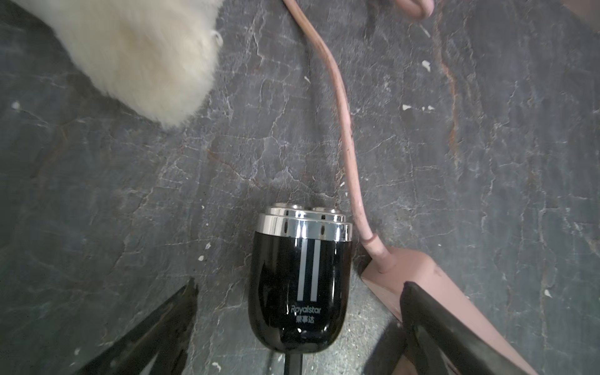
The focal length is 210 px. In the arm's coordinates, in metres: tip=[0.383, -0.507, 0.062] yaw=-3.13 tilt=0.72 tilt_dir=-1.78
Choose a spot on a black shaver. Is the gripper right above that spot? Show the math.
Black shaver: at (303, 238)
Where the gripper would land: (298, 297)
Gap right in the picture ≈ 0.001 m
Gap up in the picture ≈ 0.025 m
Picture right, in the arm's axes = (cos(yaw), sin(yaw)) = (cos(-3.13), sin(-3.13)) = (-1.000, -0.012)
Picture up, in the arm's axes = (-sin(yaw), cos(yaw)) = (0.012, -1.000)
Move = gap right × picture right + gap up × picture up = 0.001 × (-1.000, -0.012) + 0.025 × (0.012, -1.000) = (-0.001, -0.025) m
Goal = tip + move = (0.383, -0.507) + (-0.001, -0.025) = (0.382, -0.532) m
Length of the move = √((-0.001)² + (-0.025)²) = 0.025 m
Lined up (within 0.02 m)? 0.025 ≥ 0.02, so no
